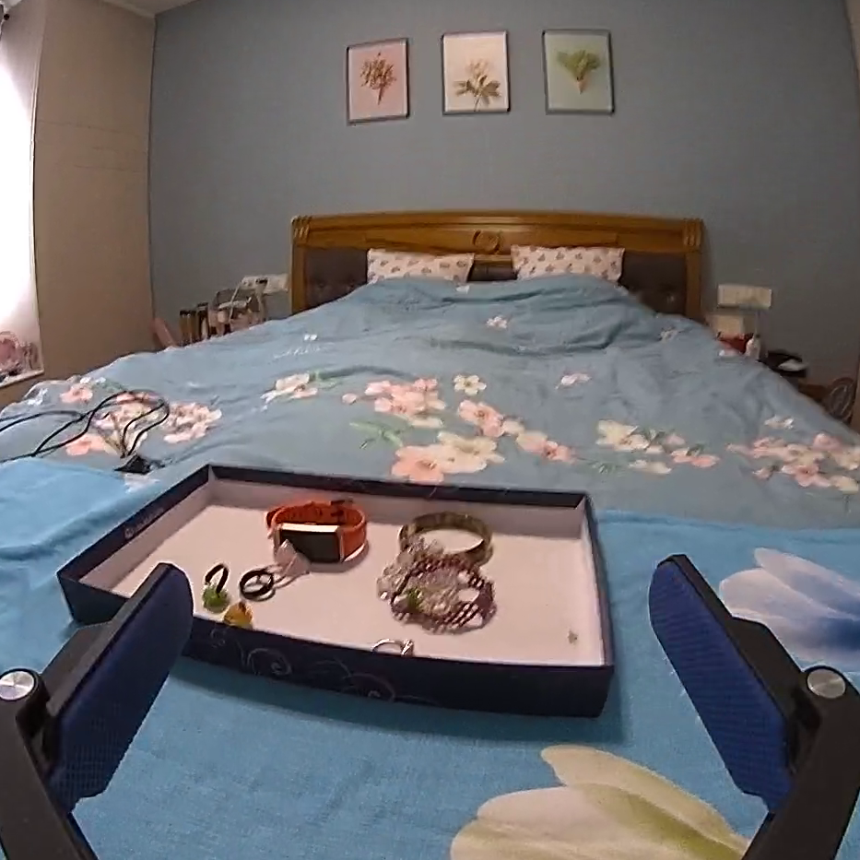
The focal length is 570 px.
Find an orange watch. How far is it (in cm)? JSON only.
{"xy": [324, 531], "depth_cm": 35.0}
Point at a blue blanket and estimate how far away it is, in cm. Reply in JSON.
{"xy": [268, 822], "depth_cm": 16.8}
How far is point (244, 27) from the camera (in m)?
2.34
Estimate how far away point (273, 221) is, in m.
2.59
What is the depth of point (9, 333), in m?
2.15
